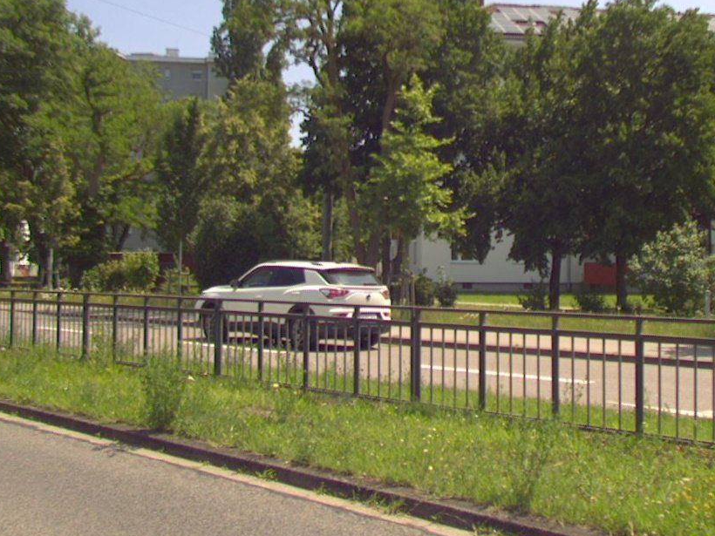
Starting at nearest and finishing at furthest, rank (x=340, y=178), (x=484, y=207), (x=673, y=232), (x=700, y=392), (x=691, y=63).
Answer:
(x=700, y=392), (x=673, y=232), (x=691, y=63), (x=484, y=207), (x=340, y=178)

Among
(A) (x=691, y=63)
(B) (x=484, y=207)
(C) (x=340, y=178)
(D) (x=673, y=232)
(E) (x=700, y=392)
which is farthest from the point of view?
(C) (x=340, y=178)

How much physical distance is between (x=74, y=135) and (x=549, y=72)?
27.7 m

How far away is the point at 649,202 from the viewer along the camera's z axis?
89.1 ft

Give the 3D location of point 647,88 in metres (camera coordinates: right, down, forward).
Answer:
(9.05, -5.43, 26.56)

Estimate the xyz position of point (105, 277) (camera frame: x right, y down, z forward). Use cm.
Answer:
(-1142, 40, 4030)

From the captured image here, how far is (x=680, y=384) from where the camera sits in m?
11.3

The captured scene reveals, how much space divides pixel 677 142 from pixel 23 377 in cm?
1986

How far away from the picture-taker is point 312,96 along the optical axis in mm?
27746

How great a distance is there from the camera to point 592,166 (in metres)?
30.1

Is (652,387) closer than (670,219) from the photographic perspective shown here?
Yes

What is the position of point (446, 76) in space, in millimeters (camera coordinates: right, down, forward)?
(3201, -6671, 30863)

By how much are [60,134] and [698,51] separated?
28.8 metres

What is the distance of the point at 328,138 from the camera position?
28231 millimetres

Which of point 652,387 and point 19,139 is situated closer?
point 652,387

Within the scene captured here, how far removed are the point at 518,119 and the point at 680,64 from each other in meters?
5.67

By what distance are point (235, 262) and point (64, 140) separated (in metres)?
13.5

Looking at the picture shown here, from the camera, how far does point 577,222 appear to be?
85.1 ft

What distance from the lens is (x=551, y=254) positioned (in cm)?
2644

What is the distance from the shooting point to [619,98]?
96.3 feet

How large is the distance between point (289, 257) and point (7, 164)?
17.4m

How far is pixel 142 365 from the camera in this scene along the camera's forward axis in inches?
418

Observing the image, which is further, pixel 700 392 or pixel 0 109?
pixel 0 109
